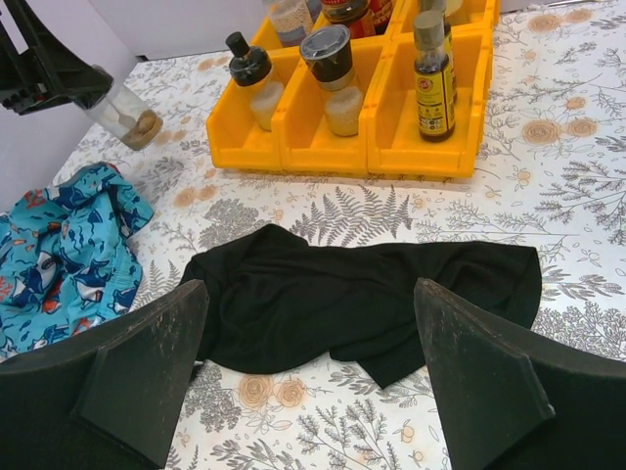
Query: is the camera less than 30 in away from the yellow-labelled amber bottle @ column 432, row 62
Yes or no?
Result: yes
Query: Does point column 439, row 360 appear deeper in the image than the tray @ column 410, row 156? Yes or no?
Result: no
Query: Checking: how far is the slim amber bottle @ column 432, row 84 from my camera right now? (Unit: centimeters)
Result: 41.3 cm
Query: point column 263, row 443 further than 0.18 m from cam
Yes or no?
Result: yes
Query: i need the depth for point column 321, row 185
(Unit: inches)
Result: 20.4 in
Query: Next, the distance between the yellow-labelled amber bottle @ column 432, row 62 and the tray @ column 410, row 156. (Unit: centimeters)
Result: 9.9 cm
